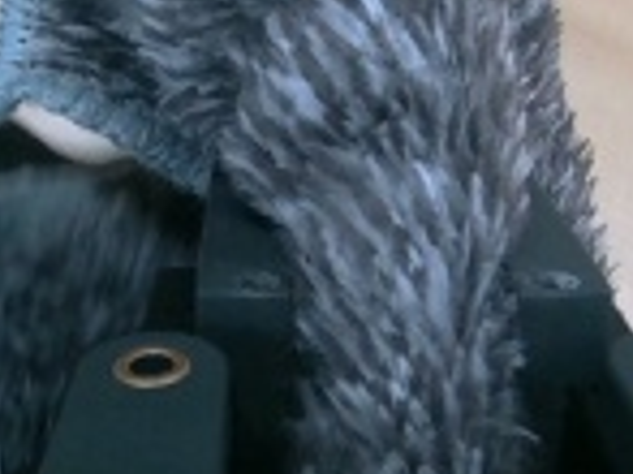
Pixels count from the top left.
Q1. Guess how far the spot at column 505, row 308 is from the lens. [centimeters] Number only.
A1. 7.9

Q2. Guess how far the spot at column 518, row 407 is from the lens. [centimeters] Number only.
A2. 7.9

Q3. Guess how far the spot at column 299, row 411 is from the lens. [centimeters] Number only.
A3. 8.0

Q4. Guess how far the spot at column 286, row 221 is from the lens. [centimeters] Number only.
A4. 8.3

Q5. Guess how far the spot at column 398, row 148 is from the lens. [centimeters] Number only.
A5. 8.0

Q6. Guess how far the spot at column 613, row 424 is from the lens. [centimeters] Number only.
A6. 7.2

